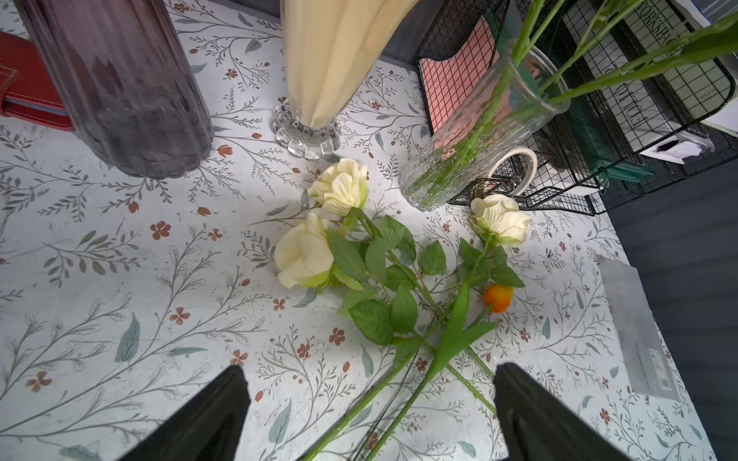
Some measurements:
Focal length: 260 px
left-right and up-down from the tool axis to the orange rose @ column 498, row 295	16.7 centimetres to the right, 13.2 centimetres down
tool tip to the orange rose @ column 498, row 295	29.2 centimetres
